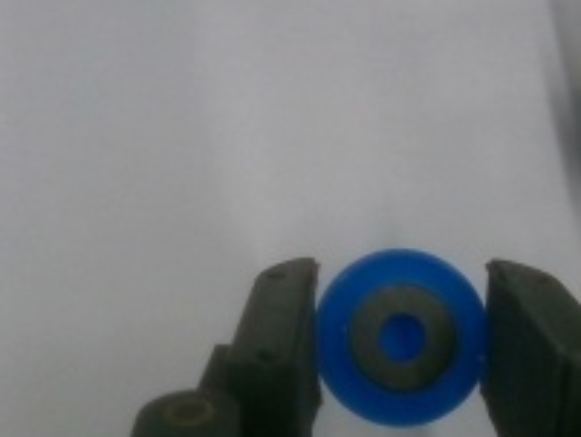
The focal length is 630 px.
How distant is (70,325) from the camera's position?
14.6 cm

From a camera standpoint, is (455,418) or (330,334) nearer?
(330,334)

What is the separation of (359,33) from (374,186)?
39 millimetres

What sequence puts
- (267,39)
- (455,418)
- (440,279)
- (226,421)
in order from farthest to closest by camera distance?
(267,39), (455,418), (440,279), (226,421)

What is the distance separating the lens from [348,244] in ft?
0.479

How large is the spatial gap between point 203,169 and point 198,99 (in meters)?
0.017

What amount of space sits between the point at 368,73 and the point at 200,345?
0.250 ft

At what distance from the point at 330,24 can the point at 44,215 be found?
3.25 inches

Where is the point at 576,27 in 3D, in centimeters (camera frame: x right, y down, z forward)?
(7.1, -4.7, 15.4)

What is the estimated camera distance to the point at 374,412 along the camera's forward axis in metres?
0.087

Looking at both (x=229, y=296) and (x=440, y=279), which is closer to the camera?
(x=440, y=279)

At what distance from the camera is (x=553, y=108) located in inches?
5.91

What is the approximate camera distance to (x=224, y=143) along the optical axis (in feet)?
0.503

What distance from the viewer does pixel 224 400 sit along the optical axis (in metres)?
0.070

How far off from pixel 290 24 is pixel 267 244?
5.5 centimetres

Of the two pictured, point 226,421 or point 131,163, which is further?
point 131,163

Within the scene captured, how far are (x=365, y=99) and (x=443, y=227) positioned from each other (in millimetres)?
36

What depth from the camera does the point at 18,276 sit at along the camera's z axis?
14.9 cm

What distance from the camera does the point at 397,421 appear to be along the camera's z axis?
8.6 cm

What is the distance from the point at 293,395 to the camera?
70mm

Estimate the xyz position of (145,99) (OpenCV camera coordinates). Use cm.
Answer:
(-3.4, -2.8, 15.7)

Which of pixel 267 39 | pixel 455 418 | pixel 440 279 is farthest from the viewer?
pixel 267 39

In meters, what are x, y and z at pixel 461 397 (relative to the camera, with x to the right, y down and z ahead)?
(0.024, 0.025, 0.086)
